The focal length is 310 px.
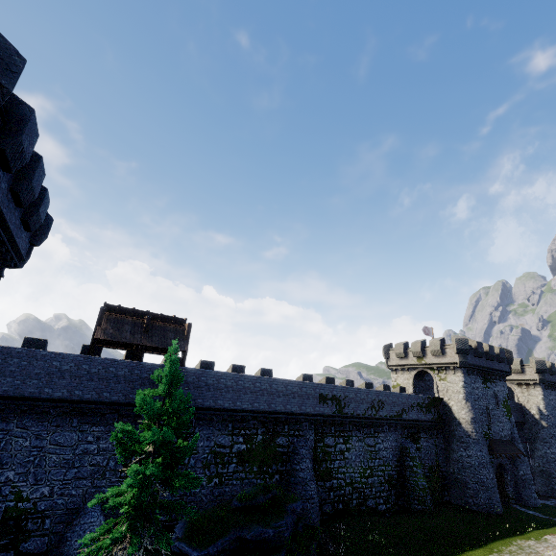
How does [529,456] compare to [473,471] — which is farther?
[529,456]

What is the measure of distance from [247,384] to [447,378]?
1014 inches

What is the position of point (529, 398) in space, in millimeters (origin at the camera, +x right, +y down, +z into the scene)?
(36672, 17609, 45083)

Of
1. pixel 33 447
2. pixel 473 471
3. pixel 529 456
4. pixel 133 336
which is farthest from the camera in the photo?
pixel 529 456

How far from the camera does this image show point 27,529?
50.9 ft

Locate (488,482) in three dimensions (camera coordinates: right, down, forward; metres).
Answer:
(20.82, 20.34, 30.34)

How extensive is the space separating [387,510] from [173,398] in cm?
2624

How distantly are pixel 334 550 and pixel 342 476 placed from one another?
8.04 metres

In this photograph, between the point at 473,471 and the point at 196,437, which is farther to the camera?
the point at 473,471

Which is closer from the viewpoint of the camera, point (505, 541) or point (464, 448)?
point (505, 541)

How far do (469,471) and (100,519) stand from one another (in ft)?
109

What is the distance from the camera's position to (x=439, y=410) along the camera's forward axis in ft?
114

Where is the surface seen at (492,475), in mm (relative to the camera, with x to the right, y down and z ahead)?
(21521, 19966, 30819)

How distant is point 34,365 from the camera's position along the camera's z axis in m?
17.1

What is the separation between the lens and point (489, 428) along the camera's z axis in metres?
34.6

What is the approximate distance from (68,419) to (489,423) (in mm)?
40783

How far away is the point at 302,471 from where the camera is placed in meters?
23.6

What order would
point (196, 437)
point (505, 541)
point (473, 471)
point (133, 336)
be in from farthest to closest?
point (473, 471), point (505, 541), point (133, 336), point (196, 437)

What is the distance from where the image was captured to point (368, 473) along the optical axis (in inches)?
1101

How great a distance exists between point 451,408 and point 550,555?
14.5 m

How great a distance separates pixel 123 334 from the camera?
20457mm

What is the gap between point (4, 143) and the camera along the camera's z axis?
29.9ft

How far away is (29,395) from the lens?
16.6 m
